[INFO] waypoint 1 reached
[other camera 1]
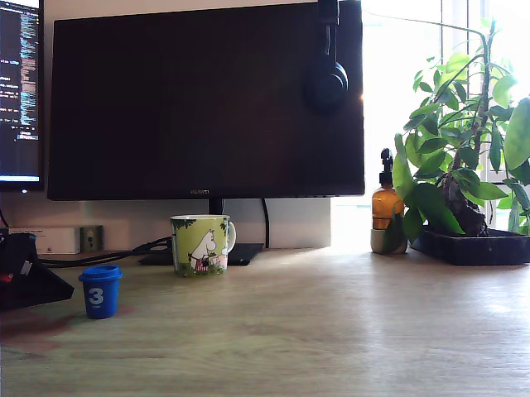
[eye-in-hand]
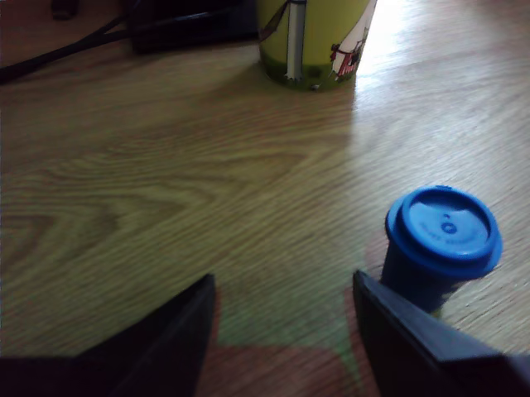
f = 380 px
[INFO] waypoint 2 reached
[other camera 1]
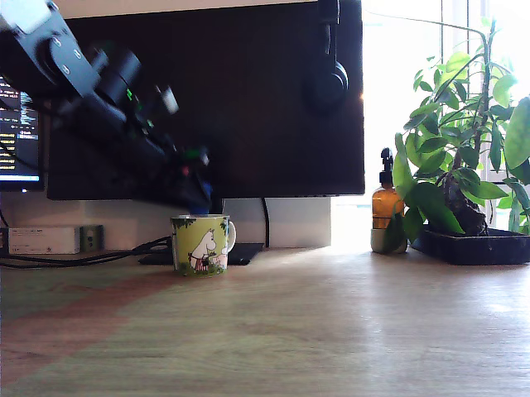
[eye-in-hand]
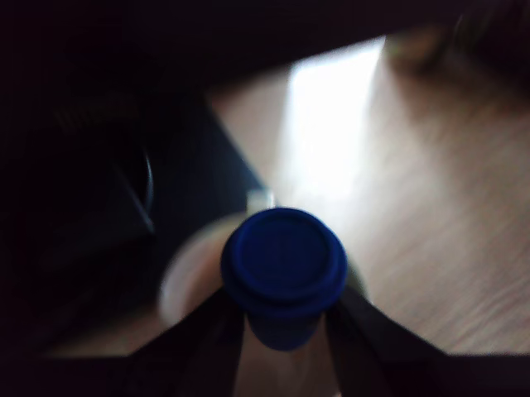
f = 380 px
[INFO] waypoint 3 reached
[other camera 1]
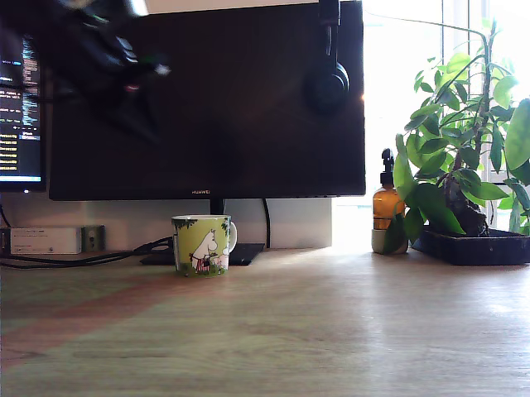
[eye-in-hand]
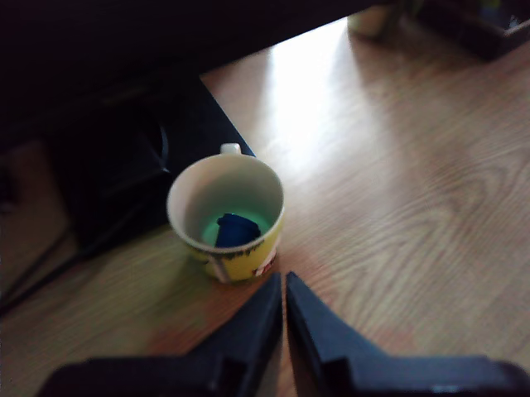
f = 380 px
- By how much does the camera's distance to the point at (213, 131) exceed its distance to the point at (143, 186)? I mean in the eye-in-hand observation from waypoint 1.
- 34 millimetres.
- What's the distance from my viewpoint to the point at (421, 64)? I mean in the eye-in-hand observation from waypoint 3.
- 444 millimetres.
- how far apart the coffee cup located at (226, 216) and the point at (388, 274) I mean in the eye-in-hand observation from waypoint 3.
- 140 millimetres.
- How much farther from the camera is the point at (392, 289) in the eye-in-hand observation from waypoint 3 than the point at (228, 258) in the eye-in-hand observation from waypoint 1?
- 139 millimetres.
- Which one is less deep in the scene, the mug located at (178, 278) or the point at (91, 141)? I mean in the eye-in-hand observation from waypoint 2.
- The mug located at (178, 278).
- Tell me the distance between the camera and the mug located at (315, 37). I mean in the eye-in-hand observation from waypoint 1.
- 227 millimetres.
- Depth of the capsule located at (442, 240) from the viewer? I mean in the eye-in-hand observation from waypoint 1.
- 114 millimetres.
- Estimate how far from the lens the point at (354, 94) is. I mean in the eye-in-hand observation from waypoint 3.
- 422 millimetres.
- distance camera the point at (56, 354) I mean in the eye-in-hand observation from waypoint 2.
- 200 millimetres.
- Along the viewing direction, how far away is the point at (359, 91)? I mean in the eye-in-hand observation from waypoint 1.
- 259 millimetres.
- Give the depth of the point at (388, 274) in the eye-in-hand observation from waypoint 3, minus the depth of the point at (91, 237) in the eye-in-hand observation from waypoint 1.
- 137 millimetres.
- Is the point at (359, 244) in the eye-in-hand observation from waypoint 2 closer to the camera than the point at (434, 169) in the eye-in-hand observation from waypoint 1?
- No.
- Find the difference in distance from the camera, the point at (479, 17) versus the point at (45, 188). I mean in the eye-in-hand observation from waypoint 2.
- 138 millimetres.
